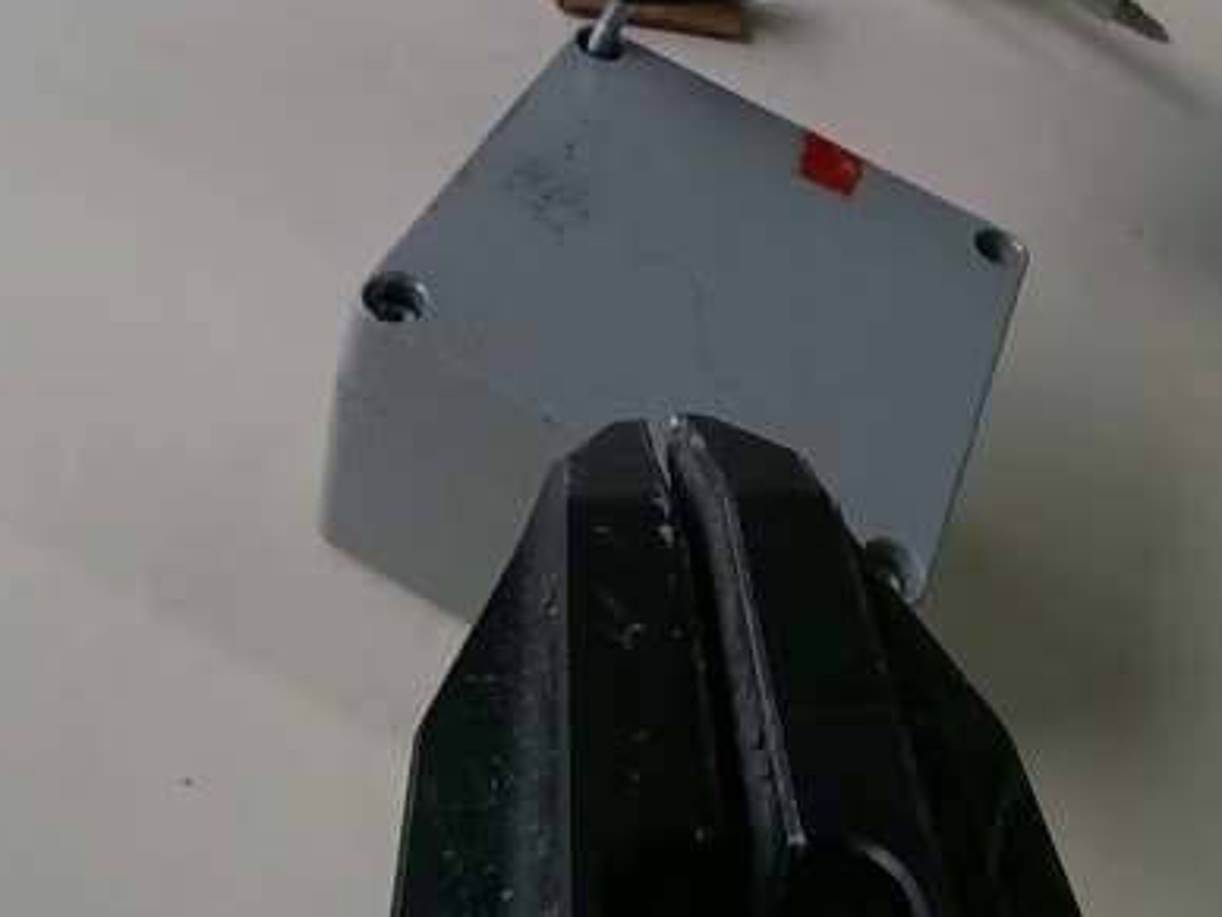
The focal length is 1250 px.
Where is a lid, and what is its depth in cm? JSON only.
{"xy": [700, 247], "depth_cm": 16.8}
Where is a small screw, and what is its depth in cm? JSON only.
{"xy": [612, 20], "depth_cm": 18.4}
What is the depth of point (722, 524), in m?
0.076
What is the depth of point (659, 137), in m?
0.177
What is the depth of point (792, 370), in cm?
15.9
